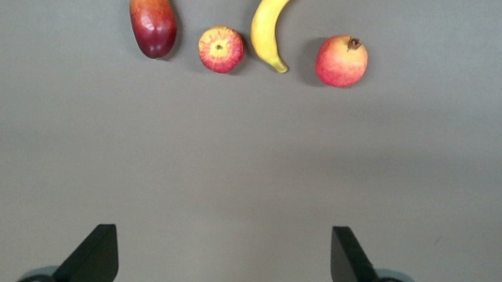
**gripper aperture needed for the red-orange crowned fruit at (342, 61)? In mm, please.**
about 72 mm

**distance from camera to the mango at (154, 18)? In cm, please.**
about 54.1 cm

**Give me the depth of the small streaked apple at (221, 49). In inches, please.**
about 21.1 in

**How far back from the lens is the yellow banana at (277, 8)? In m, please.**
about 0.553 m

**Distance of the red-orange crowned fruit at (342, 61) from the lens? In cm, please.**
about 52.3 cm

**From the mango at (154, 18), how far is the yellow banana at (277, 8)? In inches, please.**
about 7.3 in

